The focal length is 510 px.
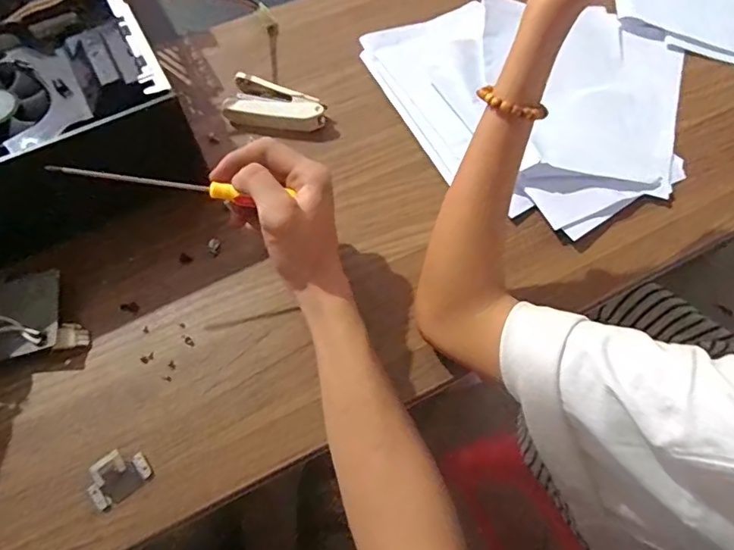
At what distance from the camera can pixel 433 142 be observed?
0.48 m

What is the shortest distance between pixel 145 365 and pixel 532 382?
280mm

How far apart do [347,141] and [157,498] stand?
0.33 meters

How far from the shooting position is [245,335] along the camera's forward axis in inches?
15.84

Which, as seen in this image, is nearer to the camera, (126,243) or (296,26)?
(126,243)

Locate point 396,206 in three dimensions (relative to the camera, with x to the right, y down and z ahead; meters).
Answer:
(0.026, -0.061, 0.454)

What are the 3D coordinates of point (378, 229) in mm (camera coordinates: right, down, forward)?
(10, -39, 440)

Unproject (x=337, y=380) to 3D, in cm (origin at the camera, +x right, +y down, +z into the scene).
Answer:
(-2.0, 7.0, 33.9)

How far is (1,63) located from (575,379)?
1.606 feet

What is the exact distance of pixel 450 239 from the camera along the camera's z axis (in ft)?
1.12

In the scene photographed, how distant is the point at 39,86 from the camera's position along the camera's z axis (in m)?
0.41

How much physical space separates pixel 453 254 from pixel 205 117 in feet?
0.93

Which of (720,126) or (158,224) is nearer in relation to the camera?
(158,224)

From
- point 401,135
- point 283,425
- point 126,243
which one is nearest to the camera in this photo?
point 283,425

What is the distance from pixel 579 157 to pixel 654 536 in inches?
11.88

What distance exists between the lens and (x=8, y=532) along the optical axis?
34.8 cm

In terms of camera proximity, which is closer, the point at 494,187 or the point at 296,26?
the point at 494,187

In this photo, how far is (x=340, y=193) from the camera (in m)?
0.45

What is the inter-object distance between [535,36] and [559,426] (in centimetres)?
23.4

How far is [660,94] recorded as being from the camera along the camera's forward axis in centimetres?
50.5

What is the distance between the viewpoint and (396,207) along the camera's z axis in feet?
1.49

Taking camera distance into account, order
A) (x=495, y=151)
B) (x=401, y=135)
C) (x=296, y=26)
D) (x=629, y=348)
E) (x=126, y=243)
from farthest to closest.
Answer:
(x=296, y=26) > (x=401, y=135) > (x=126, y=243) > (x=495, y=151) > (x=629, y=348)

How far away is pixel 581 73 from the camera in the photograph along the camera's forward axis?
0.49 m
